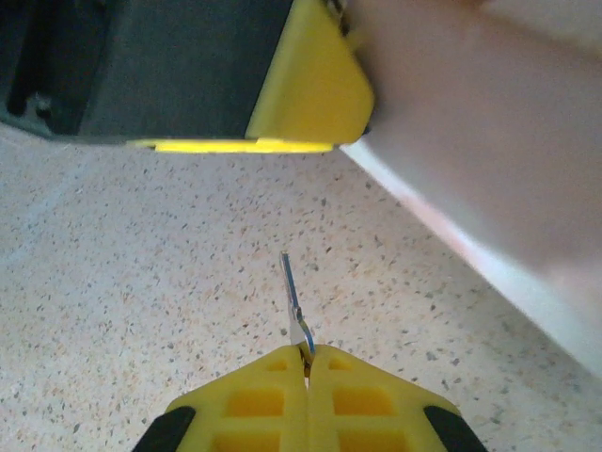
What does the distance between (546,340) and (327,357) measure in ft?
0.361

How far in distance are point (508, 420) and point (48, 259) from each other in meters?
0.315

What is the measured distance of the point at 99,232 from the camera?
0.897ft

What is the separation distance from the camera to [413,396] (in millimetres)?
66

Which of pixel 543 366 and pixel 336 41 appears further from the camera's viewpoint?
pixel 543 366

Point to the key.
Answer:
[293,293]

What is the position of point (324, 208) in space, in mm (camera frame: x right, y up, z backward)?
(12, 12, -208)

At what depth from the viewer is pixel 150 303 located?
0.226 m

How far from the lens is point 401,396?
6.7 centimetres

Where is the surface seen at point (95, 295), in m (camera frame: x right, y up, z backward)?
(-0.140, -0.044, -0.247)

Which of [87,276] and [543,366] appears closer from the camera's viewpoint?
[543,366]

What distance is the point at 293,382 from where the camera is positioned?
0.072m

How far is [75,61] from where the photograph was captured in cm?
7.6

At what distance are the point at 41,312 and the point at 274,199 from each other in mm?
189

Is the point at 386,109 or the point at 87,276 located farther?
the point at 87,276

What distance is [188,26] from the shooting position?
72 mm

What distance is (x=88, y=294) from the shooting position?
25.0 centimetres

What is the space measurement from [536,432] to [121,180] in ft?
0.982
